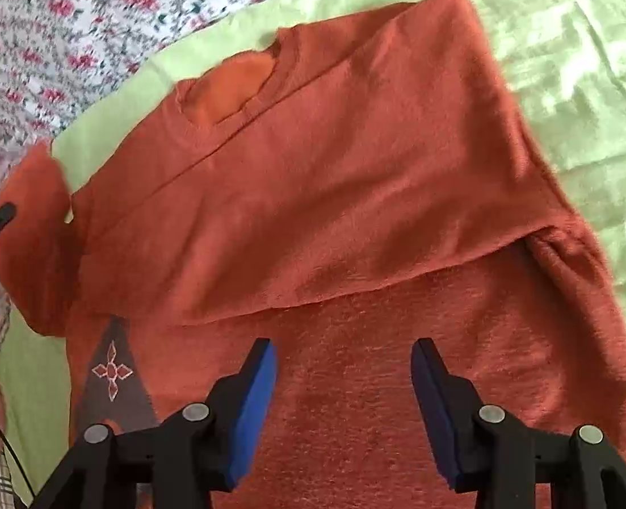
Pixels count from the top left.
Between the point at (488, 157) and the point at (534, 250), the one that comes first in depth is the point at (534, 250).
Between the point at (622, 236) and the point at (333, 107), the one that comes first in depth is the point at (622, 236).
Between the point at (488, 157) and the point at (622, 236), the distance is eighty-two millimetres.
